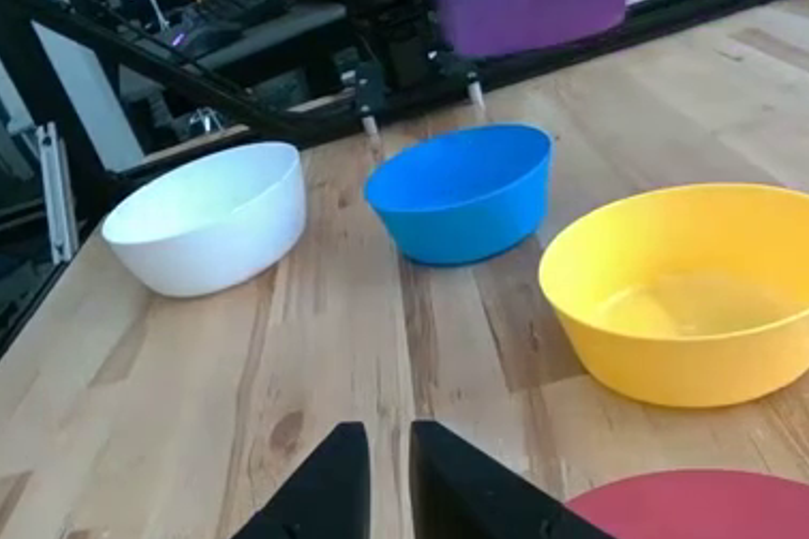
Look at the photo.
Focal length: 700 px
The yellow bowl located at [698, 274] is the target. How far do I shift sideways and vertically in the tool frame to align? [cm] right by 16.6 centimetres and down by 3.9 centimetres
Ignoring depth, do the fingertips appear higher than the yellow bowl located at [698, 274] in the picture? nope
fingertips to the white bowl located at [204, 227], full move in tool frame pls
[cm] left by 10.1 centimetres, down by 4.5 centimetres and forward by 36.8 centimetres
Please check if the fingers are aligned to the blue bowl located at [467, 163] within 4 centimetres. nope
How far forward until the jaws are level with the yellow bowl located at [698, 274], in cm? 23.2 centimetres
